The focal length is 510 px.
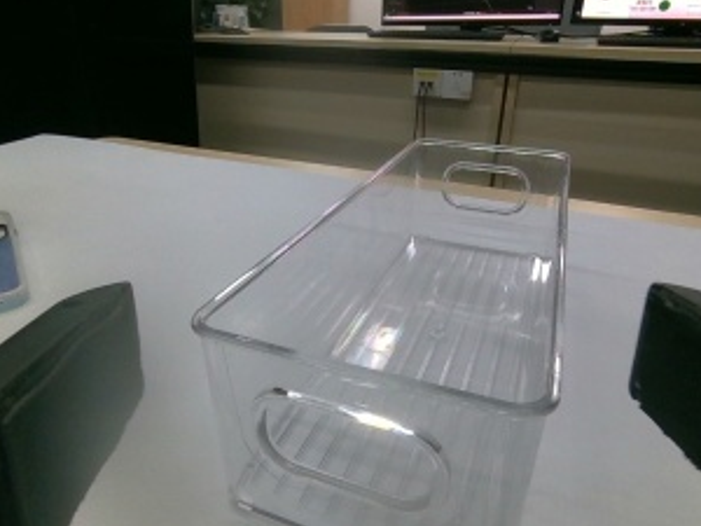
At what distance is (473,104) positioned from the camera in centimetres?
148.0

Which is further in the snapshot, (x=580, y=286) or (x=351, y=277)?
(x=580, y=286)

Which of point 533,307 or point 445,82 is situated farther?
point 445,82

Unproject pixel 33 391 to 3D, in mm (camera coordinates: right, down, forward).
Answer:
(-38, 15, 60)

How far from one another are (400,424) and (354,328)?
143 millimetres

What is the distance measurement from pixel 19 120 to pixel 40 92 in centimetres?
9.7

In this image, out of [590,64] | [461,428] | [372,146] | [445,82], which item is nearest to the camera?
[461,428]

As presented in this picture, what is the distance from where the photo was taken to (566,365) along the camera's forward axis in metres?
0.247

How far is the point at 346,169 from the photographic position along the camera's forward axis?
0.615m

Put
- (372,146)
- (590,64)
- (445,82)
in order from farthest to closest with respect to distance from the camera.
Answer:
(372,146), (445,82), (590,64)

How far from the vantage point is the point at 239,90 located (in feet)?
5.602

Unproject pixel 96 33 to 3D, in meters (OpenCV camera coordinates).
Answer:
(-0.690, -0.624, 1.359)

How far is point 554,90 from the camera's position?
1396 mm

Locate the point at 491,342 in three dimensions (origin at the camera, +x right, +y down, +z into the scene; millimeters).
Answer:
(73, 41, 264)

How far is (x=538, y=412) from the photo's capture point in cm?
11.3

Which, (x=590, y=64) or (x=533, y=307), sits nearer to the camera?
(x=533, y=307)

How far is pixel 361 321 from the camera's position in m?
0.278

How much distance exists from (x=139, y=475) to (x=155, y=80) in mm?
1416

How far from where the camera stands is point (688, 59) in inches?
43.81

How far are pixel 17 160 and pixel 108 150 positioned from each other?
0.096 metres

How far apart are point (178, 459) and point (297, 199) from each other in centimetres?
29.2

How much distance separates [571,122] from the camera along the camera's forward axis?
1.417m

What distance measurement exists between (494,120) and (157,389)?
1.432 m
